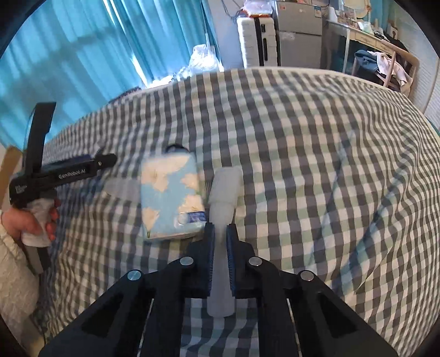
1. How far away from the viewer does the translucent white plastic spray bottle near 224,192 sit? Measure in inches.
Approximately 5.7 in.
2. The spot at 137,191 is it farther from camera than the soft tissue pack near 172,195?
yes
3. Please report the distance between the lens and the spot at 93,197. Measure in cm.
Estimated at 19.8 cm.
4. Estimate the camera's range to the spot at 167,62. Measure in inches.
Approximately 59.0 in.
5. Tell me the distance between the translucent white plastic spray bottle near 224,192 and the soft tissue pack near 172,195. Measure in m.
Roughly 0.047 m in a straight line.
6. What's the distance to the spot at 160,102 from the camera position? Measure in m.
Roughly 0.227 m from the viewpoint.
